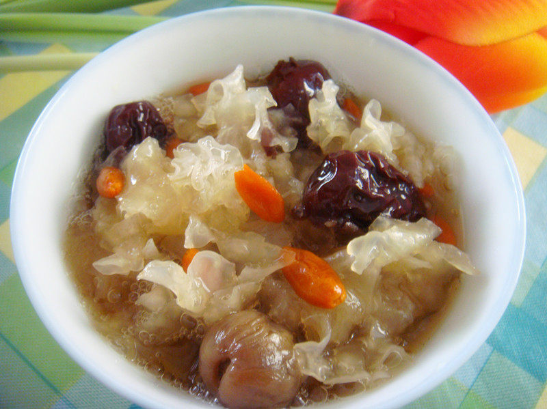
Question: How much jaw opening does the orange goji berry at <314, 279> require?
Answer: about 1.0 centimeters

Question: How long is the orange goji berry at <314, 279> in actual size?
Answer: about 1.7 centimeters

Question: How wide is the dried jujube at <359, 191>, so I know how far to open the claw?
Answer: about 1.7 centimeters

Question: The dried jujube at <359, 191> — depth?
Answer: about 13.8 centimeters

